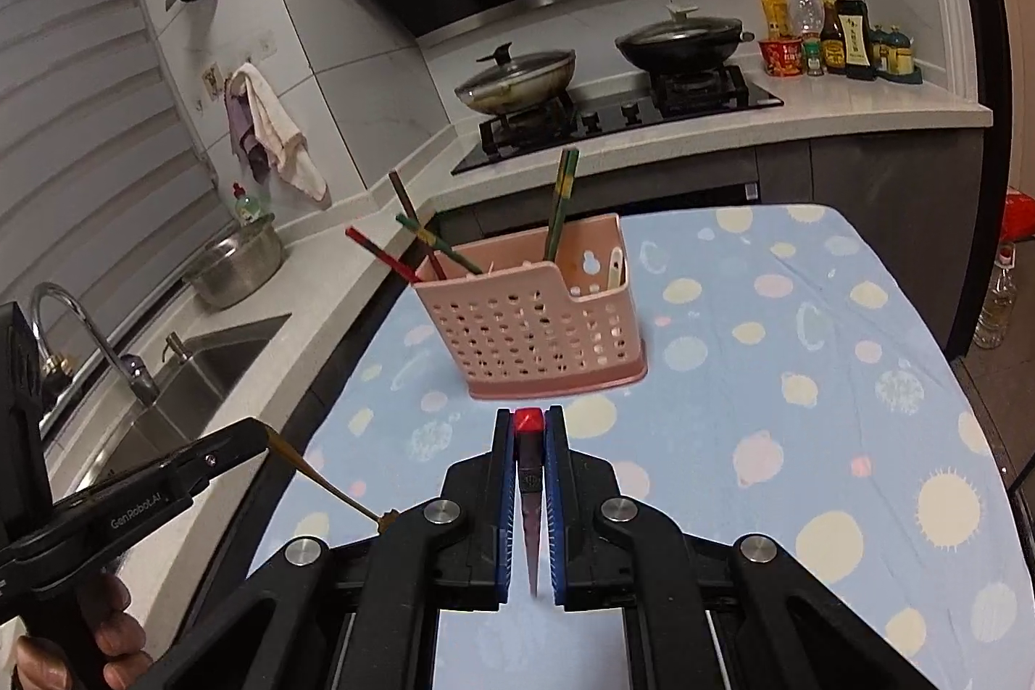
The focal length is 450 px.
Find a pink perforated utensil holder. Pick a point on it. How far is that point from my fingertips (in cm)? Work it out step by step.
Where the fingertips would meet: pixel (534, 437), depth ≈ 12.9 cm
Pink perforated utensil holder: pixel (534, 327), depth ≈ 38.8 cm
Forward = object depth - fingertip depth = 38.8 - 12.9 = 25.9 cm
Right of the fingertips ≈ 0.2 cm
Down from the fingertips ≈ -2.4 cm
Straight-line distance = √(forward² + right² + down²) = √(25.9² + 0.2² + (-2.4)²) = 26.0 cm
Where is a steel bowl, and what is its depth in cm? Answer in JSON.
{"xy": [240, 262], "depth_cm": 81.0}
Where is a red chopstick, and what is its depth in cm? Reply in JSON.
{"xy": [356, 236], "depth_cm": 34.8}
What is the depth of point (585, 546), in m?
0.07
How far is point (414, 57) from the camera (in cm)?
121.1
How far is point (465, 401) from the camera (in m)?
0.47
